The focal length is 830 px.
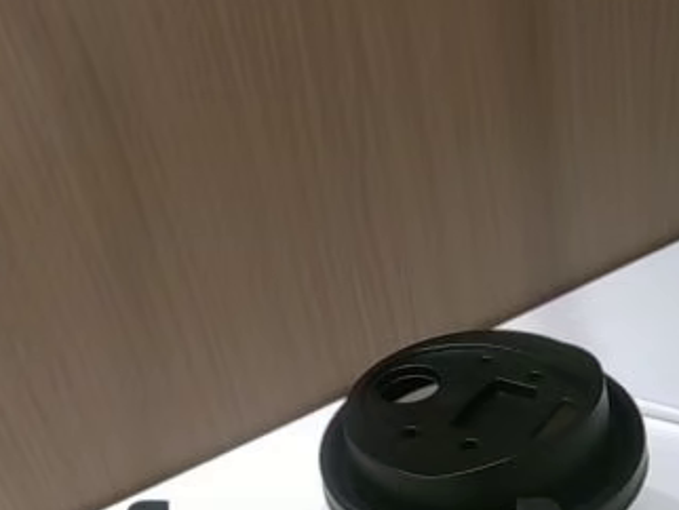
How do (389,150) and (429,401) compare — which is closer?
(429,401)

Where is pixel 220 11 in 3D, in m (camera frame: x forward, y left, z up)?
(0.346, 0.049, 0.098)

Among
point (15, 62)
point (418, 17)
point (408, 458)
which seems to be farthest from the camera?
point (418, 17)

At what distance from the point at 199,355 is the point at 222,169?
3.28 inches

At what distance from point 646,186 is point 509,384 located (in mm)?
323

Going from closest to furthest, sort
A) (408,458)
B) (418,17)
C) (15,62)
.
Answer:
(408,458)
(15,62)
(418,17)

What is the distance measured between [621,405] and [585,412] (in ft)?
0.066

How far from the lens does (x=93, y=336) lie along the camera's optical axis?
345mm

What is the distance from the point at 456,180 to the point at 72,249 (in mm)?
193

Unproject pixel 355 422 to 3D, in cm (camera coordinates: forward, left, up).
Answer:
(21.9, -0.4, -4.5)

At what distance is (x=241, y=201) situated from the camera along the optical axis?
36.7cm

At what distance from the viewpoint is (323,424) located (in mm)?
399

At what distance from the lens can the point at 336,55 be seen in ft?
1.236

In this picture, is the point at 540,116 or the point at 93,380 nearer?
the point at 93,380

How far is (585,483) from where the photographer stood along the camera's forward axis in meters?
0.197

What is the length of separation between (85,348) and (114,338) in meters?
0.013

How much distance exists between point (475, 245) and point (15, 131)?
0.769 ft

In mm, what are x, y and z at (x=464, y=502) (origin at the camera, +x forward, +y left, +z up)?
(190, -29, -58)

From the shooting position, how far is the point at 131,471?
1.199 ft

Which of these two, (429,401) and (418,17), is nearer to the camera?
(429,401)

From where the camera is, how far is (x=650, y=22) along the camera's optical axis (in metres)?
0.473

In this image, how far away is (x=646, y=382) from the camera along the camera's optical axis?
384 mm

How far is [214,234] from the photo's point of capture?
0.364 metres
